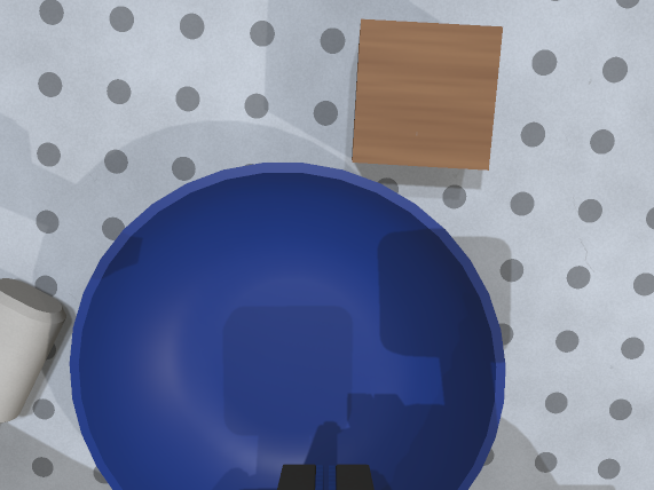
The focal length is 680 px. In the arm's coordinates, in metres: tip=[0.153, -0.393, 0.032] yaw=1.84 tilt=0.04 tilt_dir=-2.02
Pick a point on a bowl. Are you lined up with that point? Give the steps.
Bowl: at (284, 354)
Where the gripper would land: (336, 336)
Gap right in the picture ≈ -0.019 m
Gap up in the picture ≈ -0.007 m
Picture right, in the arm's axes = (cos(yaw), sin(yaw)) = (cos(1.84), sin(1.84)) = (-0.266, 0.964)
Picture up, in the arm's axes = (-sin(yaw), cos(yaw)) = (-0.964, -0.266)
Move = gap right × picture right + gap up × picture up = -0.019 × (-0.266, 0.964) + (-0.007) × (-0.964, -0.266) = (0.012, -0.016) m
Goal = tip + move = (0.153, -0.393) + (0.012, -0.016) = (0.165, -0.409) m
Distance to move = √(0.012² + (-0.016)²) = 0.02000 m
Lined up (within 0.02 m)? 0.02000 ≥ 0.02, so no
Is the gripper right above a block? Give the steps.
Block: at (425, 94)
Where the gripper would land: (336, 336)
Gap right in the picture ≈ 0.025 m
Gap up in the picture ≈ 0.080 m
Picture right, in the arm's axes = (cos(yaw), sin(yaw)) = (cos(1.84), sin(1.84)) = (-0.266, 0.964)
Picture up, in the arm's axes = (-sin(yaw), cos(yaw)) = (-0.964, -0.266)
Move = gap right × picture right + gap up × picture up = 0.025 × (-0.266, 0.964) + 0.080 × (-0.964, -0.266) = (-0.084, 0.003) m
Goal = tip + move = (0.153, -0.393) + (-0.084, 0.003) = (0.069, -0.390) m
Distance to move = √((-0.084)² + 0.003²) = 0.084 m
Lined up (within 0.02 m)? 0.084 ≥ 0.02, so no
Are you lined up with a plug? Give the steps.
Plug: at (0, 355)
Where the gripper would land: (336, 336)
Gap right in the picture ≈ -0.112 m
Gap up in the picture ≈ -0.003 m
Picture right, in the arm's axes = (cos(yaw), sin(yaw)) = (cos(1.84), sin(1.84)) = (-0.266, 0.964)
Picture up, in the arm's axes = (-sin(yaw), cos(yaw)) = (-0.964, -0.266)
Move = gap right × picture right + gap up × picture up = -0.112 × (-0.266, 0.964) + (-0.003) × (-0.964, -0.266) = (0.033, -0.107) m
Goal = tip + move = (0.153, -0.393) + (0.033, -0.107) = (0.186, -0.500) m
Distance to move = √(0.033² + (-0.107)²) = 0.112 m
Lined up (within 0.02 m)? 0.112 ≥ 0.02, so no
